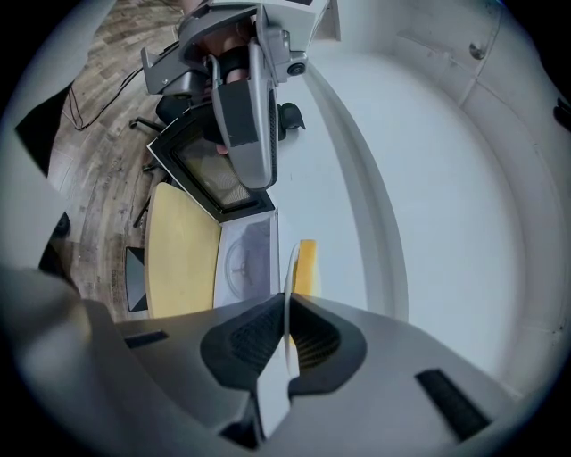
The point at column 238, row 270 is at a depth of 19.0 in.
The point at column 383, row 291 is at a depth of 25.5 in.
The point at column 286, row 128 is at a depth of 34.4 in.
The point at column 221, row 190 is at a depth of 15.7 in.
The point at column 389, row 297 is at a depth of 24.8 in.
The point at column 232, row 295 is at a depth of 16.9 in.
